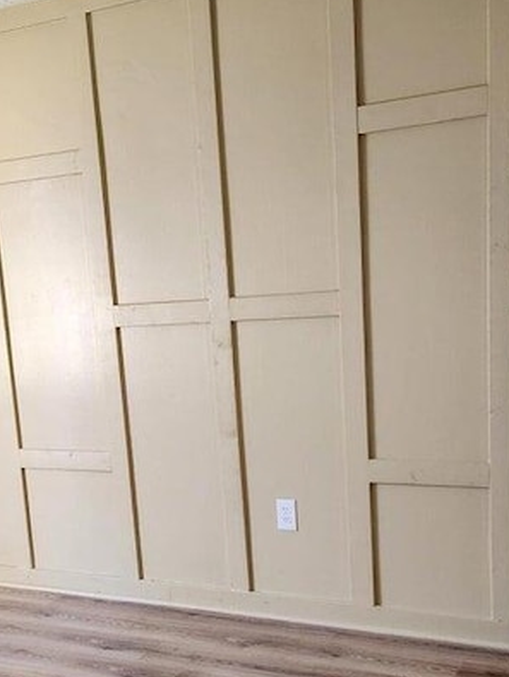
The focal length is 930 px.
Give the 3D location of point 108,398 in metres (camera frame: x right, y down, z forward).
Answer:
(-0.60, 0.25, 3.83)

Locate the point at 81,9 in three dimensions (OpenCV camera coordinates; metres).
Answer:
(-0.66, -1.22, 3.70)

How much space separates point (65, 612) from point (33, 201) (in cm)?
173

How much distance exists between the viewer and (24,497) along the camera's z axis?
409 cm

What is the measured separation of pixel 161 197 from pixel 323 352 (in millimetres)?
866

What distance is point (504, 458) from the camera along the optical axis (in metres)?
3.17

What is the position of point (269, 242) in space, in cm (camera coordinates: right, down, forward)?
(5, -33, 349)

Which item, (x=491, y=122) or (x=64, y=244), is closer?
(x=491, y=122)

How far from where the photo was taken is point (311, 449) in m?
3.49

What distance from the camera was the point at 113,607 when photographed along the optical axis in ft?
12.6

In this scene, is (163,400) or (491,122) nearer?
(491,122)

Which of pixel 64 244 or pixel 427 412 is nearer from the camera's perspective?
pixel 427 412

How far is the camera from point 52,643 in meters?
3.49

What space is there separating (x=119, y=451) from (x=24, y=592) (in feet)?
2.98

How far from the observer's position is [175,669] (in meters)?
3.19

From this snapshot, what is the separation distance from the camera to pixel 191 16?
11.6 feet

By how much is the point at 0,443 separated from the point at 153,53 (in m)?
1.76

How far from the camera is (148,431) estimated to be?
3780mm

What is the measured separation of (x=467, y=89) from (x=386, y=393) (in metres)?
0.99

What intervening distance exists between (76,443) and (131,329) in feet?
1.87

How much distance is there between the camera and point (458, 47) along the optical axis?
10.4ft
